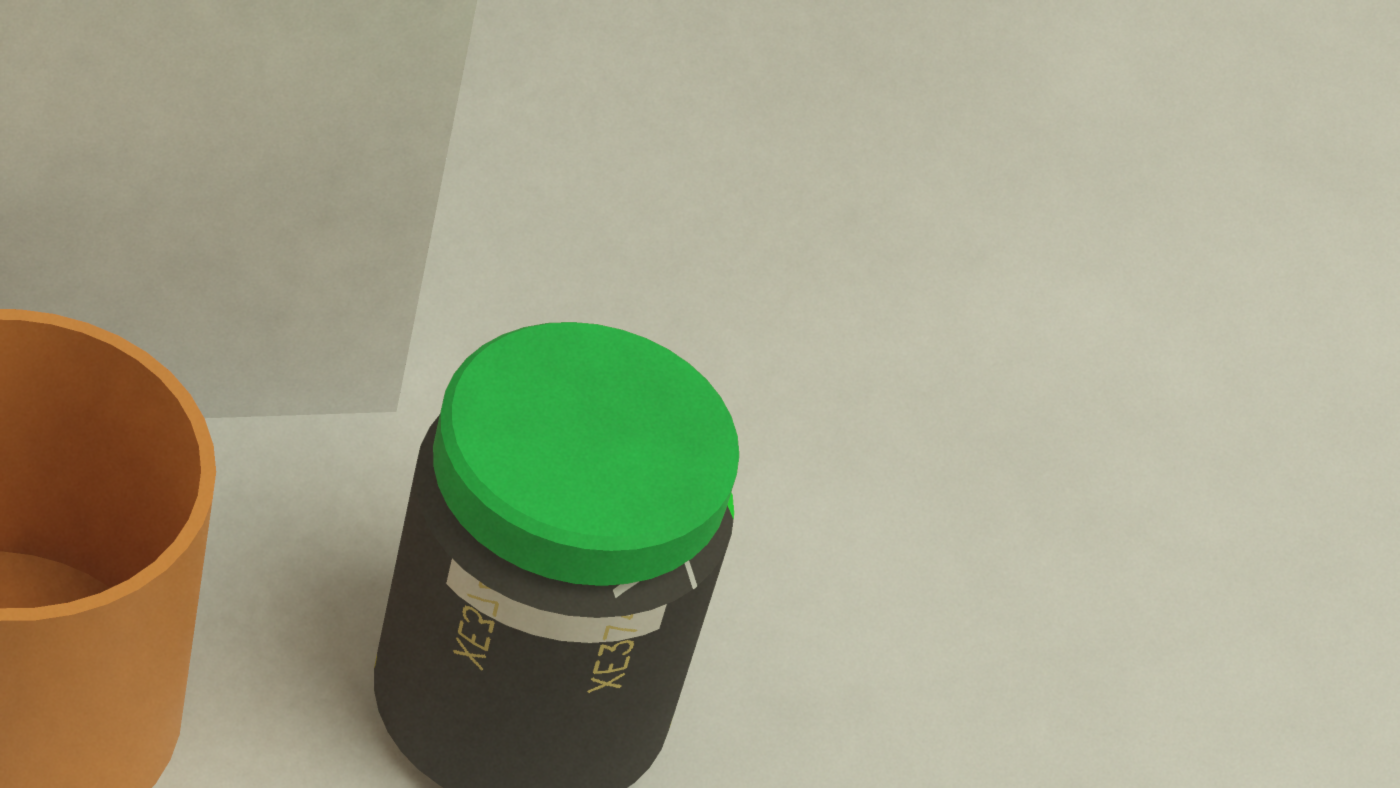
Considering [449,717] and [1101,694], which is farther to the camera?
[1101,694]

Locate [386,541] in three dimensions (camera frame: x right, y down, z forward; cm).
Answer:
(-7.2, 3.4, 76.0)

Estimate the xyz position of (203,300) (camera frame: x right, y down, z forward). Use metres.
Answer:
(-0.112, -0.021, 0.744)

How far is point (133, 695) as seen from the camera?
26.15 inches

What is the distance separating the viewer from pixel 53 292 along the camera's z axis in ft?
2.40

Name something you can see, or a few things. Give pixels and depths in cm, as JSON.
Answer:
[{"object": "jar", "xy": [556, 561], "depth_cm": 65.2}]

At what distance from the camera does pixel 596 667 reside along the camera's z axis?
674mm

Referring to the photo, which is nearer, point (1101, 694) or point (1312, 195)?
point (1101, 694)

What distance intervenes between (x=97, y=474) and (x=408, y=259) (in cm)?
8.9

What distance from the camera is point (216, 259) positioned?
735mm

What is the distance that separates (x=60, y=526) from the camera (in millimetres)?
724

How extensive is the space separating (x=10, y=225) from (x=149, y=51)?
0.187 feet

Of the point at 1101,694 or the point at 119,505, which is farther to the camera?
the point at 1101,694

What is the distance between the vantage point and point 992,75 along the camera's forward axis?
915 mm

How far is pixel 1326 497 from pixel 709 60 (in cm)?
20.5

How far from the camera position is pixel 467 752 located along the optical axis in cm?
69.8

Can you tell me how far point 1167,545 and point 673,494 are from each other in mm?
191

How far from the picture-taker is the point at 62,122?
2.277ft
